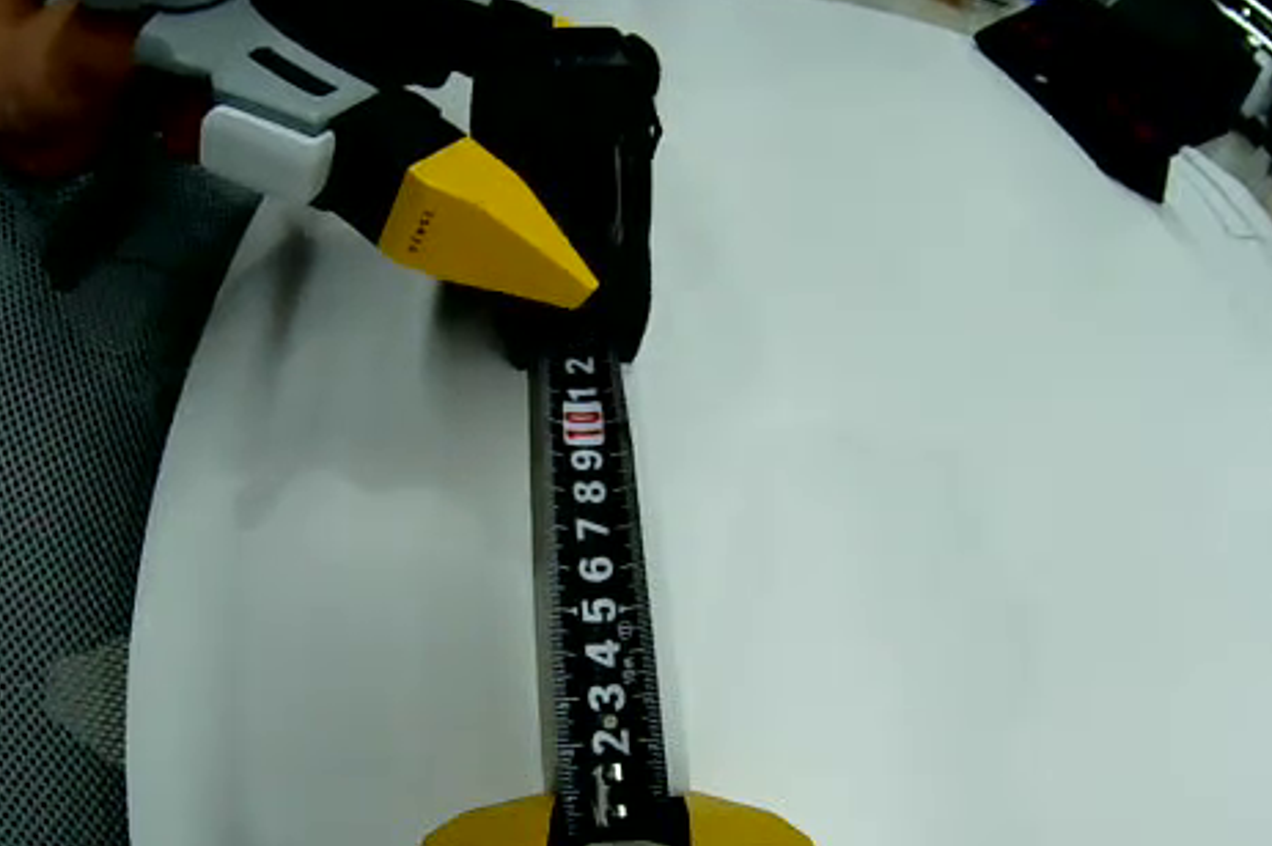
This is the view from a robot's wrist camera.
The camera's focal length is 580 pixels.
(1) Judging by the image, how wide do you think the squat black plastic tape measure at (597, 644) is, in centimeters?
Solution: 2.2
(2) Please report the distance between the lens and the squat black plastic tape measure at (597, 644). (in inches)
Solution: 4.7
